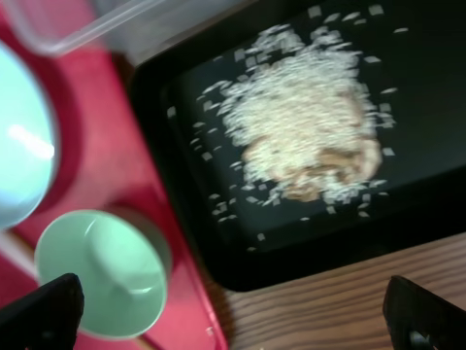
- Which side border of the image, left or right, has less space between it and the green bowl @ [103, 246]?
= left
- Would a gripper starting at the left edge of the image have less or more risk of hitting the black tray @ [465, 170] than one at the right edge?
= less
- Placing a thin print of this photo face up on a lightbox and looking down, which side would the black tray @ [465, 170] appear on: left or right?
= right
